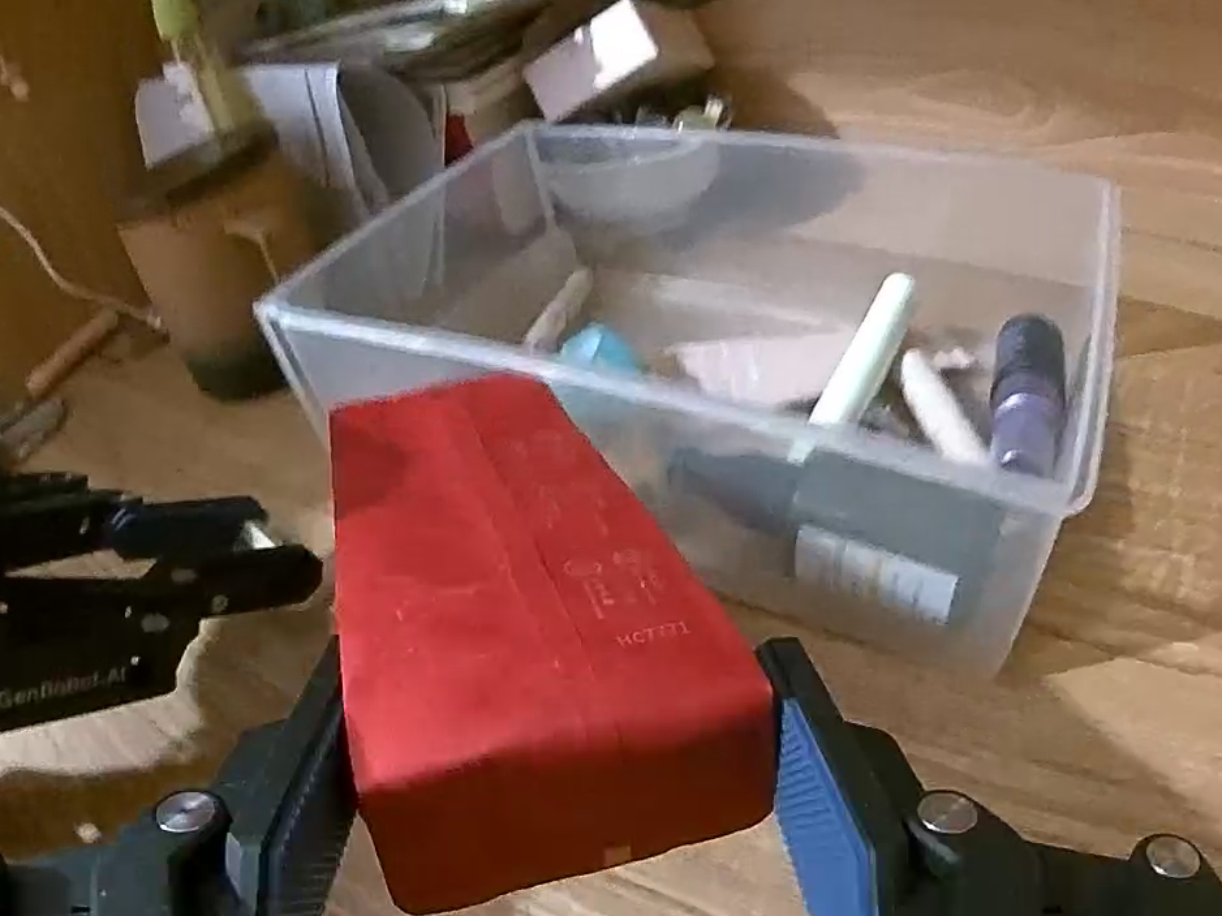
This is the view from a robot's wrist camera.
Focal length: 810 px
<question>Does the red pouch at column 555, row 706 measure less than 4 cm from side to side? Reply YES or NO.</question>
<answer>NO</answer>
